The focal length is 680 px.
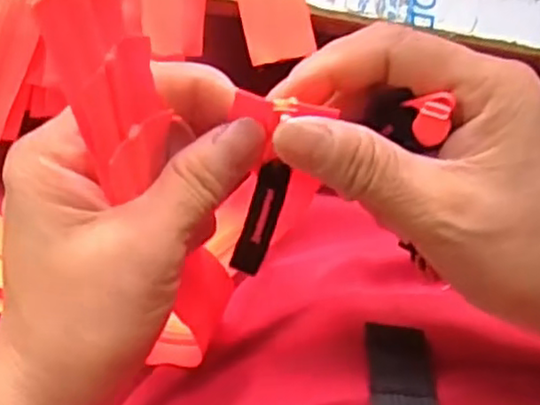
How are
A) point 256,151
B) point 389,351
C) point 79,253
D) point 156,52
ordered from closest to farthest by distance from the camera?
point 79,253, point 256,151, point 389,351, point 156,52

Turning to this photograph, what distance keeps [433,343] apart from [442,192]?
0.091 meters

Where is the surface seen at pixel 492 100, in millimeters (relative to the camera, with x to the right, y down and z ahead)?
(69, -32, 214)

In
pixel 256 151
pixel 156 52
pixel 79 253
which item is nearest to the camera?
pixel 79 253

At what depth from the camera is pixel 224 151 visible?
0.225 m

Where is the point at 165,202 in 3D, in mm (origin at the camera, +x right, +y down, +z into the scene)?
(-33, 0, 215)

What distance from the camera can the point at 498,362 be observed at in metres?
0.274

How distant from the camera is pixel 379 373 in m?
0.259

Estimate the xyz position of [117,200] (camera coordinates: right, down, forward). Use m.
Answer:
(-0.048, -0.001, 0.216)

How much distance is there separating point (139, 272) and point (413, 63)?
107 mm

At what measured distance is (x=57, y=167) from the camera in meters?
0.211

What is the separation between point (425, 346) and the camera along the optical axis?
273 mm

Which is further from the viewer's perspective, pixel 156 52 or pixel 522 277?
pixel 156 52

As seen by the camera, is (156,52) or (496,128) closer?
(496,128)

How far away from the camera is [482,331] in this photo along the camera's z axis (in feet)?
0.935

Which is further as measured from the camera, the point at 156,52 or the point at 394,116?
the point at 156,52

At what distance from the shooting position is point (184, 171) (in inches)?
8.76

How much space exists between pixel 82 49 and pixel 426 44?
0.344ft

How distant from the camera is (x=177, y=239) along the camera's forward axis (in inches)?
8.41

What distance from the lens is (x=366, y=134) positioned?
218 millimetres

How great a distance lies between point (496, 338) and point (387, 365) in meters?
0.053

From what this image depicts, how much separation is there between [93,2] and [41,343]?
0.328 feet

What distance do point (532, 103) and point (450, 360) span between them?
11.0cm
